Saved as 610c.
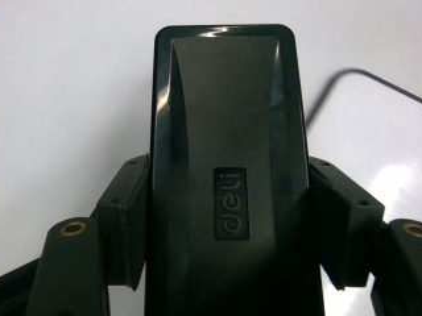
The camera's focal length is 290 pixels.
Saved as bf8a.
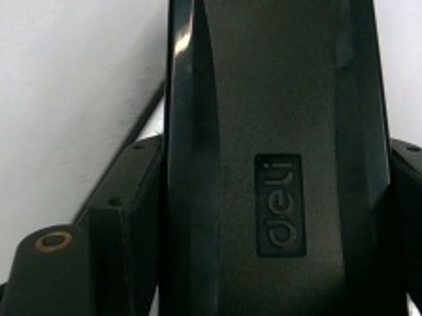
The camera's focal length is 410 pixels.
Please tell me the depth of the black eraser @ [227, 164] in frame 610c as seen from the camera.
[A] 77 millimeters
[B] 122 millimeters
A
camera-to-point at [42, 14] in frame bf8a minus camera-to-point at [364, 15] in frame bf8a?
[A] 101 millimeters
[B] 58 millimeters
B
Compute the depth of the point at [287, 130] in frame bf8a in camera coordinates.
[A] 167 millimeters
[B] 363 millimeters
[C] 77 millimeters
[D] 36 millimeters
C
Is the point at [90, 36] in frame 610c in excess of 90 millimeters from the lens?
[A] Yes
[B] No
A
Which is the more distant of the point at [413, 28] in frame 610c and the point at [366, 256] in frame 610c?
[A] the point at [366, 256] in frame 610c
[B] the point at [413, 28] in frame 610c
B
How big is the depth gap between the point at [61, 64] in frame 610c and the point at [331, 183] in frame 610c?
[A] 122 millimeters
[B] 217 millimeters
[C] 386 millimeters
A
